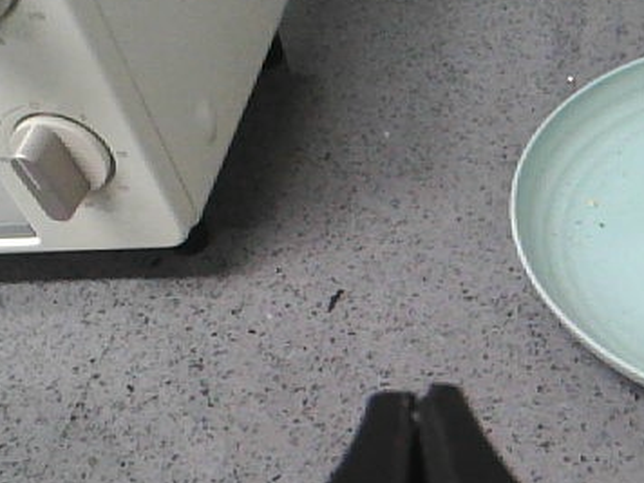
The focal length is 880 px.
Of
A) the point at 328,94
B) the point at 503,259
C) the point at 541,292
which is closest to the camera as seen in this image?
the point at 541,292

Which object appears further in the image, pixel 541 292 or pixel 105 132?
pixel 105 132

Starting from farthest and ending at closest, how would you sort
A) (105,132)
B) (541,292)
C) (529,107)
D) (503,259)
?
(529,107)
(503,259)
(105,132)
(541,292)

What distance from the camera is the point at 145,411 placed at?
0.34 metres

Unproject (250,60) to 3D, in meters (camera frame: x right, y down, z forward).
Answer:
(-0.033, -0.085, 0.422)

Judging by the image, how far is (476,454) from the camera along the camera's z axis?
9.3cm

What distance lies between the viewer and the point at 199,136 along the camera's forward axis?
371 millimetres

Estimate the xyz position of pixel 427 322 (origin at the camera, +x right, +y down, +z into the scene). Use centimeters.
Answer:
(4.1, 3.2, 34.0)

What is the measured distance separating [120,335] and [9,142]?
90mm

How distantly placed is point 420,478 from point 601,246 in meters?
0.27

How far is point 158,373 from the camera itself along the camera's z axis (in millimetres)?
357

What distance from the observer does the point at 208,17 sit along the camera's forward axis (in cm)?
38.2

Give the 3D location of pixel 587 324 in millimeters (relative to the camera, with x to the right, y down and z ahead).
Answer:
(92, 29, 301)

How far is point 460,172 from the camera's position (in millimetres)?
398

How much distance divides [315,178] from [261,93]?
0.277 feet

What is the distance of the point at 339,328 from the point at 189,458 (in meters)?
0.07

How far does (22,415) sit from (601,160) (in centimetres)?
25.4

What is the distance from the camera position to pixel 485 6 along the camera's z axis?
0.49m

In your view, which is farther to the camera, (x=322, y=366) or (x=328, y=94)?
(x=328, y=94)

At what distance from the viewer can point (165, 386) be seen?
352 mm

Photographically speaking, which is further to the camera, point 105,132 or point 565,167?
point 565,167

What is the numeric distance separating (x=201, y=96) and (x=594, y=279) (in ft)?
0.58

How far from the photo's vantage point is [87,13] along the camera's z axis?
0.30 meters
